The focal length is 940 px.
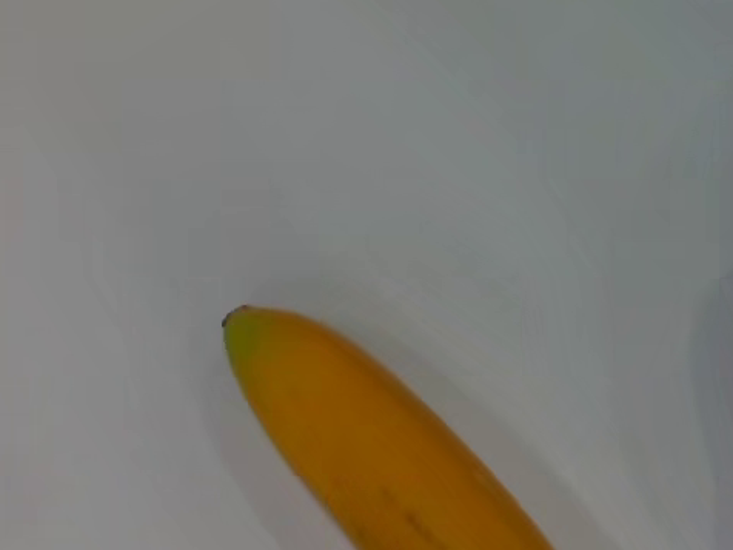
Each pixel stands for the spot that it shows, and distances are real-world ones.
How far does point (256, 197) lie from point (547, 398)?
0.370 feet

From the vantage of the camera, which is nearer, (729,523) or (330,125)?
(729,523)

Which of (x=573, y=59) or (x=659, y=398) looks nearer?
(x=659, y=398)

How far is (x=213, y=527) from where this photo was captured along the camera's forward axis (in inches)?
10.50

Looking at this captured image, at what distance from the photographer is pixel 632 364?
0.265 m

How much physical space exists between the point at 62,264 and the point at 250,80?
9.1cm

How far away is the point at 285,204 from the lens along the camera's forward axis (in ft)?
0.997

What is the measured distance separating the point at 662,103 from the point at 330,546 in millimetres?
166

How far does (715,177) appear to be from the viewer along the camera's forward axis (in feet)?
0.924

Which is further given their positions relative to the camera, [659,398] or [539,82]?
[539,82]

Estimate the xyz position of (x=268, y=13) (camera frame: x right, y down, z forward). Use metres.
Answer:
(-0.036, -0.095, 0.339)

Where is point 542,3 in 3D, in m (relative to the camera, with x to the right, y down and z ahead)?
(0.059, -0.091, 0.317)

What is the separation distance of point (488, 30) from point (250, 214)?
0.102 meters

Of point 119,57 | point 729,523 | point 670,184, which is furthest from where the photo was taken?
point 119,57

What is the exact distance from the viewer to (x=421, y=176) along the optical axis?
0.300 m

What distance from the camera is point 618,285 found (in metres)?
0.274

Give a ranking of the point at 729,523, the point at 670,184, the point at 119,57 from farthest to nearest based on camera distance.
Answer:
the point at 119,57 > the point at 670,184 > the point at 729,523

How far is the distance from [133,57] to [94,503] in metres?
0.161

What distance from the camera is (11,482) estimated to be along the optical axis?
0.279 meters

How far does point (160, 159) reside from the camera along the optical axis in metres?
0.319

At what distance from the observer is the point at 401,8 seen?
1.078 ft

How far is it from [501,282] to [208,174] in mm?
105

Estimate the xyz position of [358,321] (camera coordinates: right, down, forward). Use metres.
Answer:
(-0.003, 0.014, 0.284)
